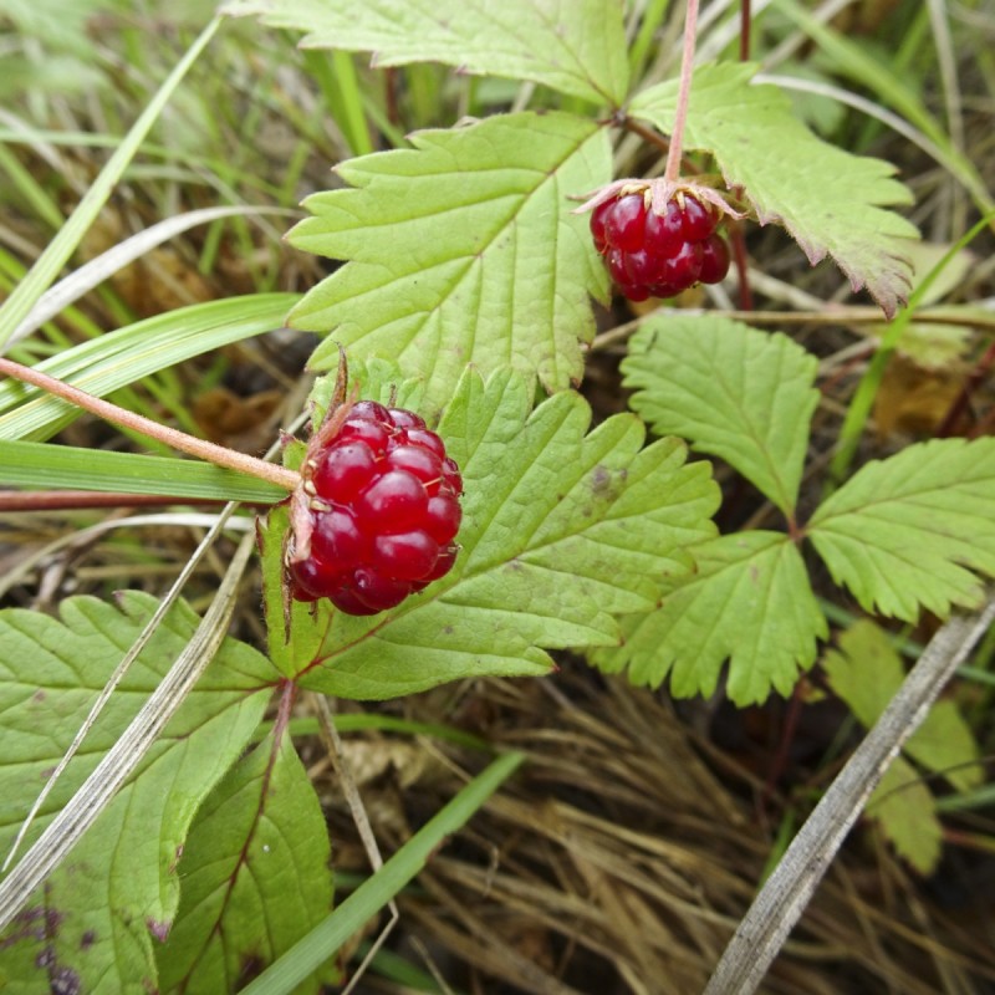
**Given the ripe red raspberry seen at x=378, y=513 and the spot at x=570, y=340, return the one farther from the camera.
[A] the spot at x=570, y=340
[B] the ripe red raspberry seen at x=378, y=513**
A

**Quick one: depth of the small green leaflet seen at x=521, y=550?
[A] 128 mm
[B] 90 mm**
B

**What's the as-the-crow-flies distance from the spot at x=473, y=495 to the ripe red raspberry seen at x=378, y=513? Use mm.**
16 mm

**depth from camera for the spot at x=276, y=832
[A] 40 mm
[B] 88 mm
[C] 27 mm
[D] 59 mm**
B

